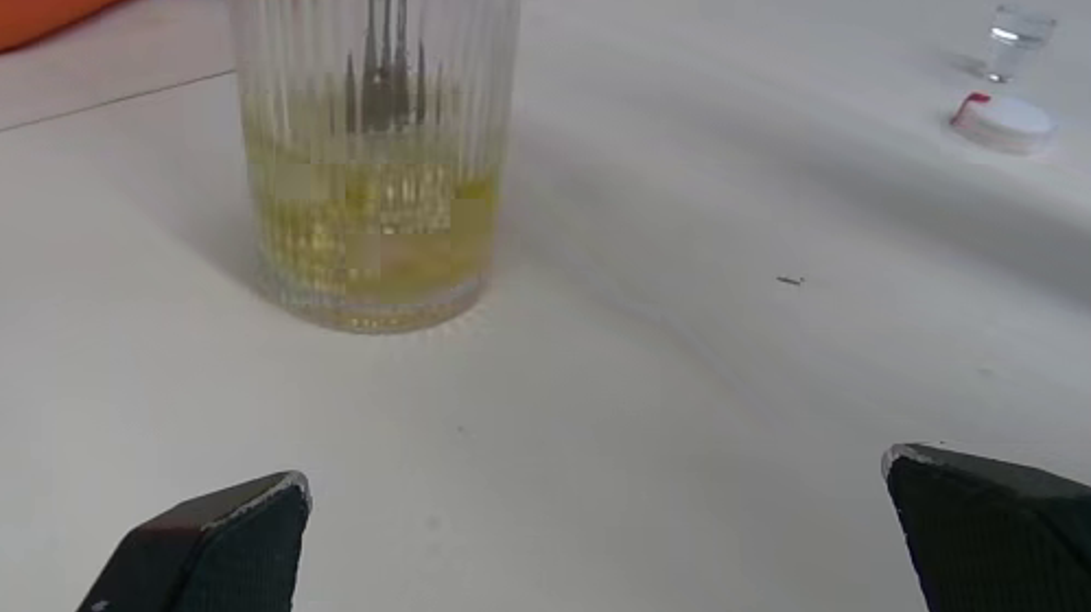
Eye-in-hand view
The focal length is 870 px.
the small white cap_width = 3.8 cm
camera range to the small white cap = 36.1 cm
